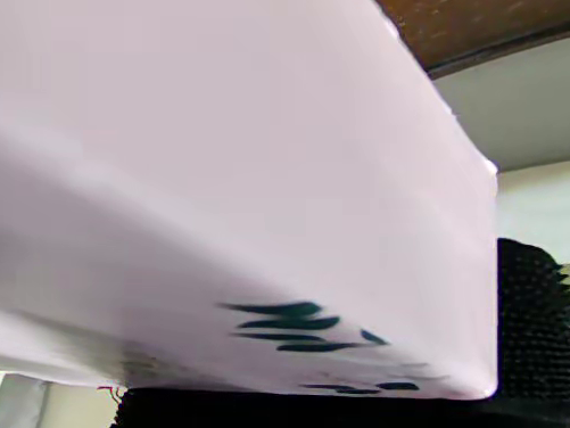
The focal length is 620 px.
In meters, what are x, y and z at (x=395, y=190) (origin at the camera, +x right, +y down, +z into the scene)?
(0.013, -0.003, 0.078)

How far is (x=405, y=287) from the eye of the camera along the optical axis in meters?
0.08

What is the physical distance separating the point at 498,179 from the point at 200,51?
1.514 ft

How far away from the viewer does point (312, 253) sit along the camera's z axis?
6.5 cm

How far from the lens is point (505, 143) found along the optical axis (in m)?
0.44

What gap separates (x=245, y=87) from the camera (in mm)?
59

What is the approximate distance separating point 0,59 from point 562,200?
18.33 inches

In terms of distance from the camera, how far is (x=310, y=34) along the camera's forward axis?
0.220 feet

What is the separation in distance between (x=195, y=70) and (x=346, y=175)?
0.077 feet

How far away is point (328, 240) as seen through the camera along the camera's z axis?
0.07 m

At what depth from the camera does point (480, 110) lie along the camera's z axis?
0.39 meters

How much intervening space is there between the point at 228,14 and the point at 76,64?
0.058 ft

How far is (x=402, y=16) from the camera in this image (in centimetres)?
27.9

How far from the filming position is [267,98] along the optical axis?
6.1 centimetres

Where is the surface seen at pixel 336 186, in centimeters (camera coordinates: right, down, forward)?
(0.5, -0.3, 6.9)

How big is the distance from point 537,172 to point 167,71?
459mm

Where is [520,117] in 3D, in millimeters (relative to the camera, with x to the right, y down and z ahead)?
(136, -56, 398)
